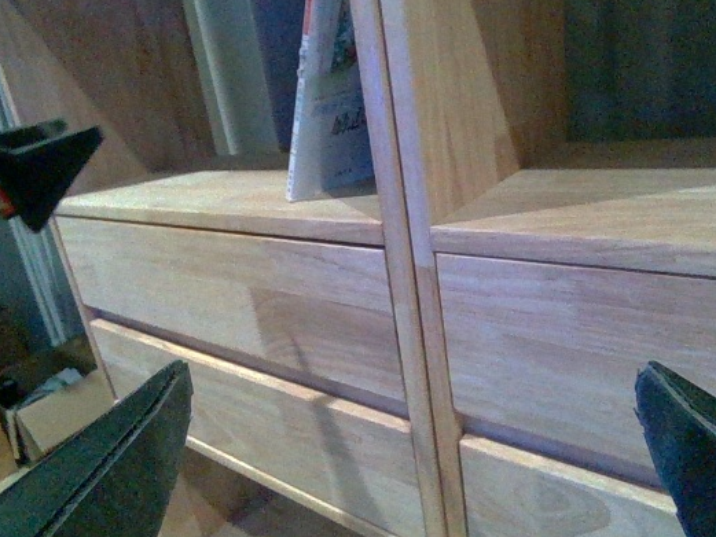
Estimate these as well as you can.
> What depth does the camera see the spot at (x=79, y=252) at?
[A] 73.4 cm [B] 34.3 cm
[A] 73.4 cm
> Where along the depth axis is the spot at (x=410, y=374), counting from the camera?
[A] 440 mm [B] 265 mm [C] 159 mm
[A] 440 mm
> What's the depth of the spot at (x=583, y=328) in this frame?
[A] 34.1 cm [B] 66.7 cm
[A] 34.1 cm
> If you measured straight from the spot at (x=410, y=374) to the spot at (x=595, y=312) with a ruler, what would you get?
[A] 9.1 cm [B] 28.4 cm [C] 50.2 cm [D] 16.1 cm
[D] 16.1 cm
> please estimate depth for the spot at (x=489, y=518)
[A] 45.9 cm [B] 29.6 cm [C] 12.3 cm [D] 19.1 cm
[A] 45.9 cm
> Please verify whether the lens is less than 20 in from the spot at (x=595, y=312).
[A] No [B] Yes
[B] Yes
